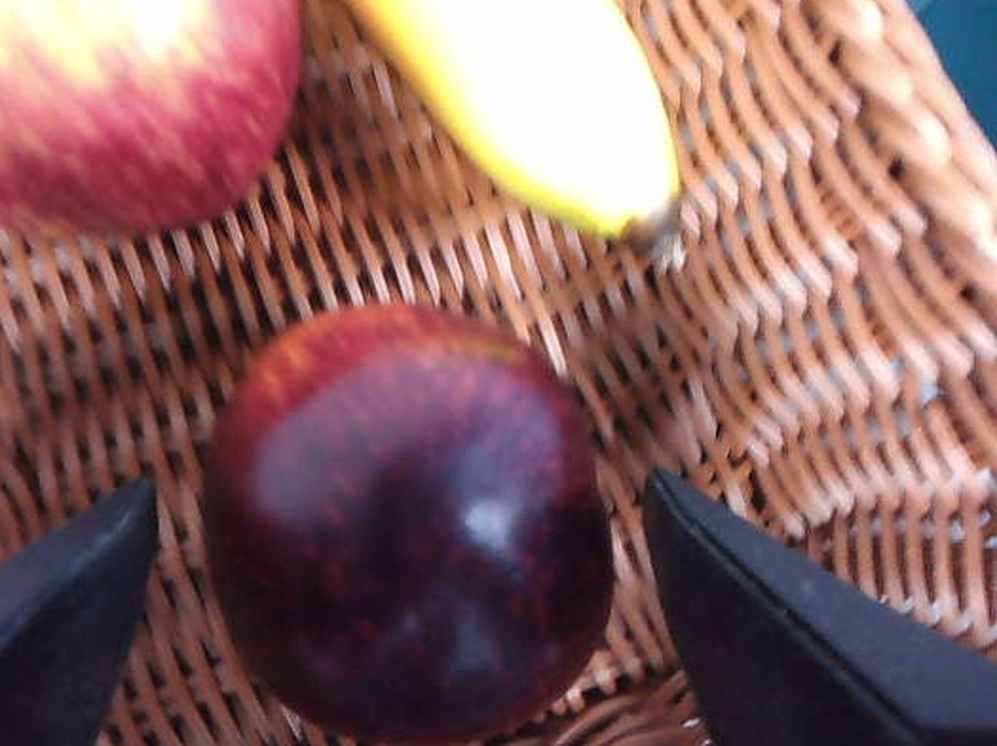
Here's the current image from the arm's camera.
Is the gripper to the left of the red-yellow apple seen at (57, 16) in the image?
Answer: No
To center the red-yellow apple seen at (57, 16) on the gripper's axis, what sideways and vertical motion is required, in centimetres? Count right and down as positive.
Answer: -4.6, -6.5
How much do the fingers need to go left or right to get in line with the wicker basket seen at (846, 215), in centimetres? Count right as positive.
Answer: 6.9
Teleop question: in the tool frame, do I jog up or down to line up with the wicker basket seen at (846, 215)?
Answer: up
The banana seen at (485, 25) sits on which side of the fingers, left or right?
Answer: right
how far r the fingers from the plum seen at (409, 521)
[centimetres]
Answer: 1.7
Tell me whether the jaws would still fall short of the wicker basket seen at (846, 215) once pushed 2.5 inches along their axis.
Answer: No
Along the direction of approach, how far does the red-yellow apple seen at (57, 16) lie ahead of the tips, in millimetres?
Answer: 14
